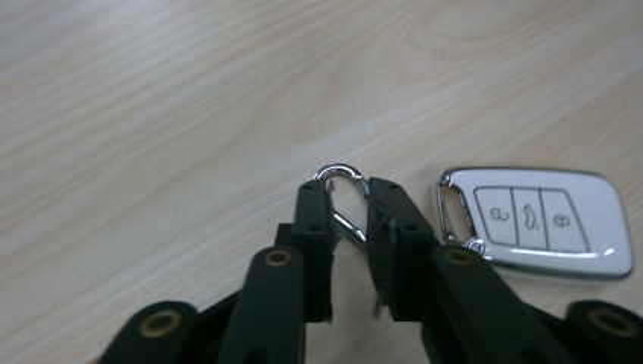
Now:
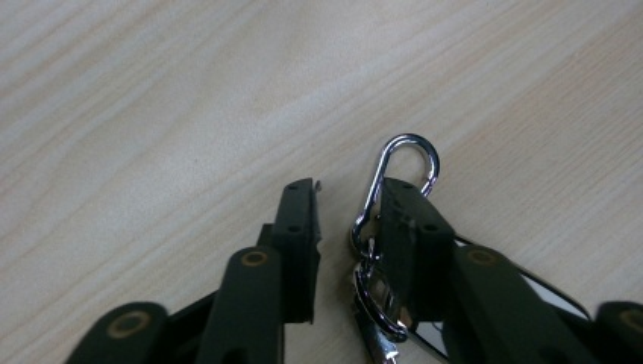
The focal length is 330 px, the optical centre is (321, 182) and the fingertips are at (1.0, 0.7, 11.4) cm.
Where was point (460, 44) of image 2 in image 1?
[467, 103]
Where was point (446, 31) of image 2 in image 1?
[455, 92]
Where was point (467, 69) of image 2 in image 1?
[475, 121]
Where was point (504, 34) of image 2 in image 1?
[505, 97]
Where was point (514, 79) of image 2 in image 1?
[516, 132]
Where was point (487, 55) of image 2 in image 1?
[491, 112]
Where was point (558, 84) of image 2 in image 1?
[556, 138]
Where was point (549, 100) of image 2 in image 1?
[549, 152]
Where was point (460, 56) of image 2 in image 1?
[468, 112]
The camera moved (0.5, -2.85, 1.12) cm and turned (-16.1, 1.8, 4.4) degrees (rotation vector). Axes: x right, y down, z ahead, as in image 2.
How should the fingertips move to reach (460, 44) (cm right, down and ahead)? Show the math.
In image 1: (467, 103)
Lens distortion: small
Without the rotation = (467, 103) rotated by (16.1, -1.8, -4.4) degrees = (461, -16)
Parallax in y = -16 − 44 = -60 px
Pixels from centre = -16 − 182 = -198 px
Depth = (focal length × move down − pixels from centre × move ahead) / parallax = (330 × (-2.85) − (-198) × 1.12) / (-60) = (-940.5 − (-221.76)) / (-60) = -718.74 / (-60) = 12.0 cm
Right of the camera = (x − centre x) × depth / focal length = (460 − 321) × 12.0 / 330 = 5.1 cm
Down from the camera = (y − centre y) × depth / focal length = (44 − 182) × 12.0 / 330 = -5.0 cm
From the fingertips = (right, down, depth) − fingertips = (5.1, -5.0, 12.0) − (1.0, 0.7, 11.4) = (4.1, -5.7, 0.6) cm
Between the fingers? no
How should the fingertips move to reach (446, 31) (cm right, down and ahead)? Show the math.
In image 1: (455, 92)
Lens distortion: small
Without the rotation = (455, 92) rotated by (16.1, -1.8, -4.4) degrees = (448, -29)
Parallax in y = -29 − 31 = -60 px
Pixels from centre = -29 − 182 = -211 px
Depth = (focal length × move down − pixels from centre × move ahead) / parallax = (330 × (-2.85) − (-211) × 1.12) / (-60) = (-940.5 − (-236.32)) / (-60) = -704.18 / (-60) = 11.7 cm
Right of the camera = (x − centre x) × depth / focal length = (446 − 321) × 11.7 / 330 = 4.4 cm
Down from the camera = (y − centre y) × depth / focal length = (31 − 182) × 11.7 / 330 = -5.4 cm
From the fingertips = (right, down, depth) − fingertips = (4.4, -5.4, 11.7) − (1.0, 0.7, 11.4) = (3.4, -6.1, 0.3) cm
Between the fingers? no
